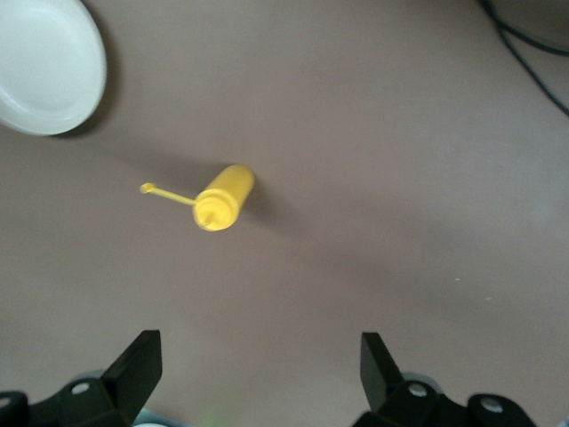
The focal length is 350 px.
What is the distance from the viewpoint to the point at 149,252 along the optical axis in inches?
22.42

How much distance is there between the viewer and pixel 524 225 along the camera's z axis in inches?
19.76

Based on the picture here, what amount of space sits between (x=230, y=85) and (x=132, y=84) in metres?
0.141

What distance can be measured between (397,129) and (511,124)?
0.151 meters

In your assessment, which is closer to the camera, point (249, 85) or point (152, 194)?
point (249, 85)

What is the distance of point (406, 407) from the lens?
97mm

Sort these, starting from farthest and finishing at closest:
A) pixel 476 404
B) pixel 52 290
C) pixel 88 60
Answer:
pixel 52 290
pixel 88 60
pixel 476 404

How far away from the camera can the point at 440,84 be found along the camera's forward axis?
450 millimetres

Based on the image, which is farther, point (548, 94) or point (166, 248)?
point (166, 248)

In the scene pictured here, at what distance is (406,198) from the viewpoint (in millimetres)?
503

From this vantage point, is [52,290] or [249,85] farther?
[52,290]

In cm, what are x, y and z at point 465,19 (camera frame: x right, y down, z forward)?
(22.3, -24.4, 42.5)

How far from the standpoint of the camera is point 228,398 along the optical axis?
0.659 metres

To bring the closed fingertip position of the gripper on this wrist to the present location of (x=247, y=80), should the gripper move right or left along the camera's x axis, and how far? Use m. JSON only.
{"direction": "left", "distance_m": 0.043}

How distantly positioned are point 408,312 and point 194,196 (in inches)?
15.50

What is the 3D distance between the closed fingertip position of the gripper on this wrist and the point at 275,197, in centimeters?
36.4

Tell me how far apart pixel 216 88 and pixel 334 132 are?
0.175 m

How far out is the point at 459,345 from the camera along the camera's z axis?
0.577 meters

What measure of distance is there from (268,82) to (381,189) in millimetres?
221

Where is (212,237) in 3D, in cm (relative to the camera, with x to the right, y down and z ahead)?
(-11.9, 3.7, 55.0)

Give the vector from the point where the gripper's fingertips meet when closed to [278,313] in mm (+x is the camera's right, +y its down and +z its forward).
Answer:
(-3, 108, 422)

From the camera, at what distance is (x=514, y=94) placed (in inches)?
17.62

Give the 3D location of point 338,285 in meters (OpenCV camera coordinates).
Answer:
(0.084, 0.114, 0.558)

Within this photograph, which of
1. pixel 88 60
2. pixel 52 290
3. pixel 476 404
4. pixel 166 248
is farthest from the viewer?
pixel 52 290

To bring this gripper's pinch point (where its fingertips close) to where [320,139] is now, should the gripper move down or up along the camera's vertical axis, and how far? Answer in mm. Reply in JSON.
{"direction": "up", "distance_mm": 166}

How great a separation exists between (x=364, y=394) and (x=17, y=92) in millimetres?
742

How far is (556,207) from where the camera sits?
0.489m
